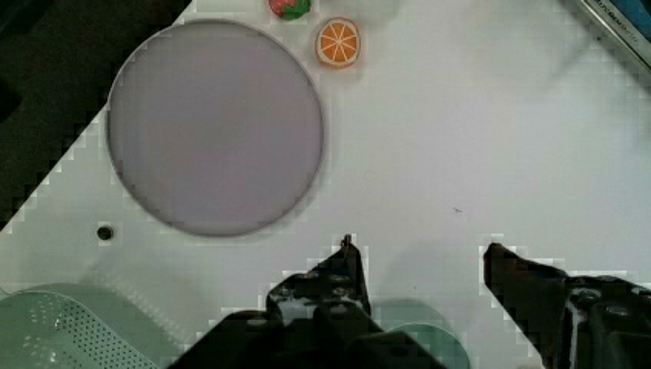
more distant: pixel (244,349) or pixel (601,266): pixel (601,266)
pixel (524,325) z distance from camera: 149 millimeters
pixel (442,312) camera depth: 504 millimeters
pixel (633,323) ↔ pixel (244,349) distance: 85 millimeters
measured depth of pixel (633,323): 106 millimeters
pixel (439,311) vs pixel (275,328) nearer: pixel (275,328)
